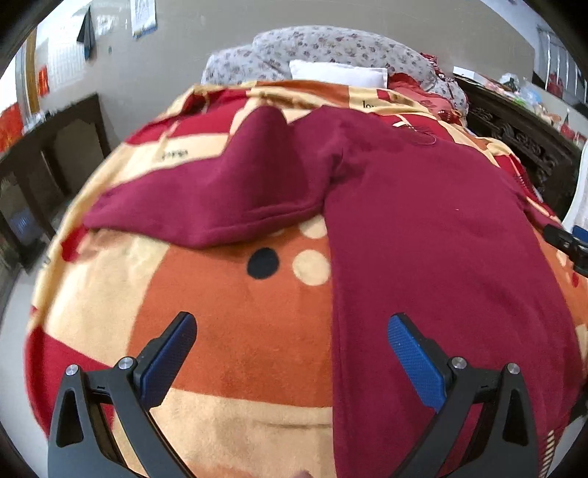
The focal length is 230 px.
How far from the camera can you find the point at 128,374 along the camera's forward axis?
0.055 metres

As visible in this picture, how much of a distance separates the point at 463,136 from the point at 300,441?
727 millimetres

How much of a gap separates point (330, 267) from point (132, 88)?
5.537ft

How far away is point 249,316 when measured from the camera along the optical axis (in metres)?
0.153

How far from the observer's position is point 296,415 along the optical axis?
0.108 m

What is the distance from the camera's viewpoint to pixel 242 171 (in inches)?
7.31

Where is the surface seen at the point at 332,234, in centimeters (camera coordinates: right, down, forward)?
(3.6, -1.2, 19.9)

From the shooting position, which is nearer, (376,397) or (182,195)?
(376,397)

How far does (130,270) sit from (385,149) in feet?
1.159

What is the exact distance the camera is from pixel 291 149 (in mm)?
246

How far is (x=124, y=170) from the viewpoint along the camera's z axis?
0.291m

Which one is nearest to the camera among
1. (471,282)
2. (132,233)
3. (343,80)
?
(471,282)

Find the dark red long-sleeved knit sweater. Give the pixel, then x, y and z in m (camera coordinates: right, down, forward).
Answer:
[423, 235], at (0.133, -0.012, 0.202)

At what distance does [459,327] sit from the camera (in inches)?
5.37

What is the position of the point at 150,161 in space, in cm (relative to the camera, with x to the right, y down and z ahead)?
(-22.0, -13.4, 28.4)

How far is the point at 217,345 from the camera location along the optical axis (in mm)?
136

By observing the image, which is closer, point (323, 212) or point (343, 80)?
point (323, 212)

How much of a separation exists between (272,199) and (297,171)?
57 mm
